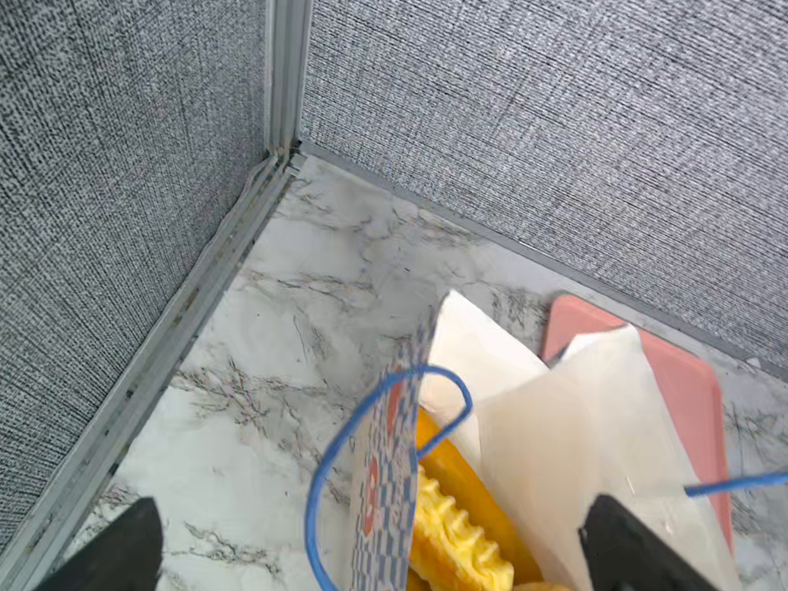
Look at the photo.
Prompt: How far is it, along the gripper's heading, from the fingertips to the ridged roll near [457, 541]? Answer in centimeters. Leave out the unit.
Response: 13.6

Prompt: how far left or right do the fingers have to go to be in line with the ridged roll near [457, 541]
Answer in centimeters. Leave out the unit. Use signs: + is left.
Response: -6.9

